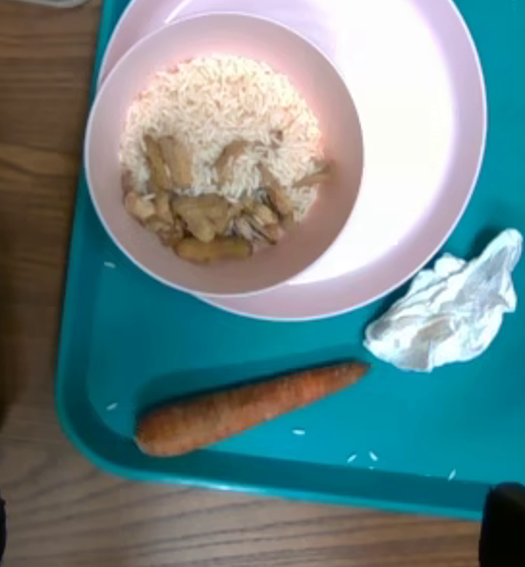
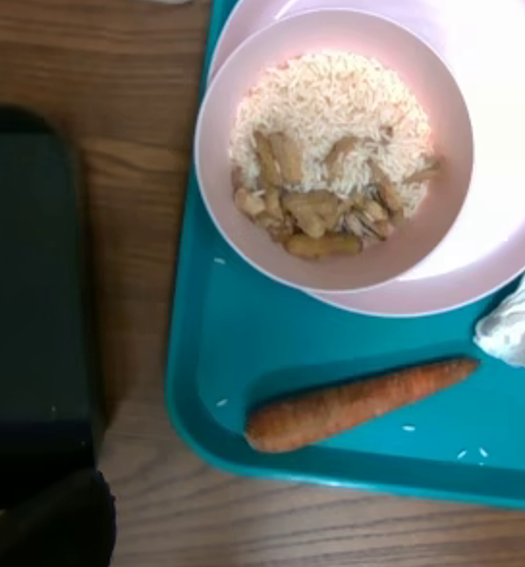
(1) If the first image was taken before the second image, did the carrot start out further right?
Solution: No.
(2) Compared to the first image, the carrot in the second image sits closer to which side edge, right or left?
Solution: Right.
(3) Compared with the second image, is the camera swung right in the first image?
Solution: Yes.
